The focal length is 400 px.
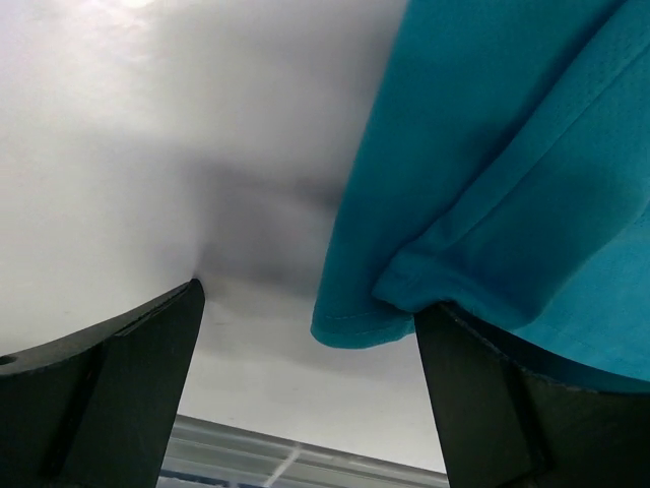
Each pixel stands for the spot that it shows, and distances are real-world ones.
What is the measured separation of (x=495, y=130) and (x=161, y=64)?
0.089 metres

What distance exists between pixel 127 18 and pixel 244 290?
0.094 m

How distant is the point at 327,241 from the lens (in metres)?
0.138

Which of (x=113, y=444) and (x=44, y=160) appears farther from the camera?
(x=44, y=160)

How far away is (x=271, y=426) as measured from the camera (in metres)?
0.227

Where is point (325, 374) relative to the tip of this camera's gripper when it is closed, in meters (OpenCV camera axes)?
(0.007, 0.044, 0.042)

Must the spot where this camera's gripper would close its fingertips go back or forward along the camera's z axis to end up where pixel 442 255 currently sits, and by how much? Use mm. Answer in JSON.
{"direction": "back", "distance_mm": 23}

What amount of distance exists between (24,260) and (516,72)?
172mm

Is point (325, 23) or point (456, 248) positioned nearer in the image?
point (325, 23)

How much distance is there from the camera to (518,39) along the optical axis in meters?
0.093

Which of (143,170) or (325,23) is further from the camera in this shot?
(143,170)

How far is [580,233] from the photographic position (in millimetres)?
117

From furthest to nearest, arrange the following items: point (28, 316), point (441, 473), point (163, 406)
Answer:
point (441, 473) > point (28, 316) > point (163, 406)

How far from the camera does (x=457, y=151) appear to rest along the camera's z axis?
0.110 metres

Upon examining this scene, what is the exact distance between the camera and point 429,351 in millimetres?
131

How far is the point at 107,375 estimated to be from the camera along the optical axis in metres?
0.085

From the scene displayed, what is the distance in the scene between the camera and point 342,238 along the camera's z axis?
0.129 m

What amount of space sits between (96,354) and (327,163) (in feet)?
0.252

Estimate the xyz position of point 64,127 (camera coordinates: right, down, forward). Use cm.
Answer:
(-7.3, -3.4, 11.1)

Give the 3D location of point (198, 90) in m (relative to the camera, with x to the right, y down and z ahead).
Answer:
(-0.033, -0.041, 0.105)

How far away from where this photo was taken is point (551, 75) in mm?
98

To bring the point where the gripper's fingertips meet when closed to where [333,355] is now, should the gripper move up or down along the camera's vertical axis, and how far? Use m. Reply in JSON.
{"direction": "down", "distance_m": 0.032}

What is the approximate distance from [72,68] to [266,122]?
0.167 feet

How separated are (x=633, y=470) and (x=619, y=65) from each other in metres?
0.089

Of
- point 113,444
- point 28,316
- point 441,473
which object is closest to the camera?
point 113,444

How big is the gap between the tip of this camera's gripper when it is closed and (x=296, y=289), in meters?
0.006

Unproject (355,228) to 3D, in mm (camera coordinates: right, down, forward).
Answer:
(10, -6, 126)
